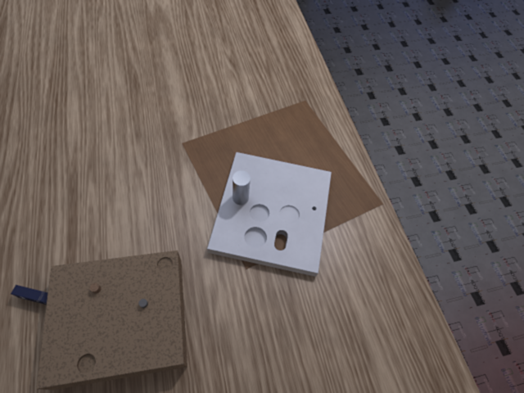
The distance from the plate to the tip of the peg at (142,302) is 0.01m.
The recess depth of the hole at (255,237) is 0.01m.
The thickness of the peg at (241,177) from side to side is 0.03m.
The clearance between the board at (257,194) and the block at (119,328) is 0.05m.
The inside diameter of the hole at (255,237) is 0.04m.
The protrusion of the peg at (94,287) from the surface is 0.01m.
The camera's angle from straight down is 30 deg.
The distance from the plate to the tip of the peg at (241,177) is 0.07m.
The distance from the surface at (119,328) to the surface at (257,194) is 0.32m.
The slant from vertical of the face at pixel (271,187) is 90 deg.
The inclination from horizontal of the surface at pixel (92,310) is 0 deg.
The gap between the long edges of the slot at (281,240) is 0.02m.
